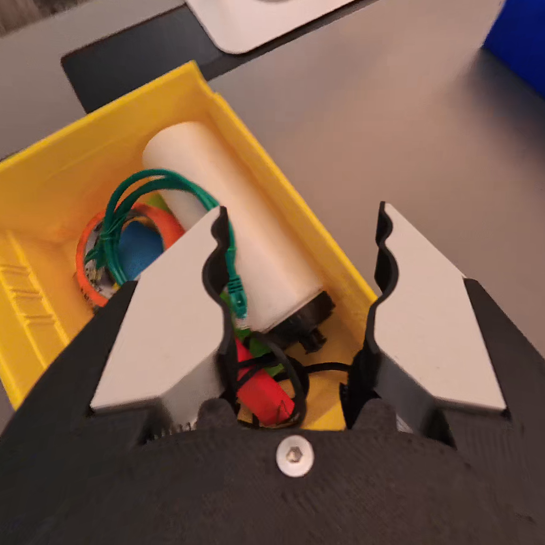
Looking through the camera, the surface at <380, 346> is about 7.2 cm away.
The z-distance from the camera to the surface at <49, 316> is 27.1 cm.
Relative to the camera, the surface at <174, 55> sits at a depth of 35.8 cm.
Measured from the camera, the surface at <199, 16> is 35.9 cm away.
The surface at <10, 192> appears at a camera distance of 25.7 cm.
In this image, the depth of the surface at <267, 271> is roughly 24.2 cm.
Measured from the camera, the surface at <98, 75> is 36.2 cm away.
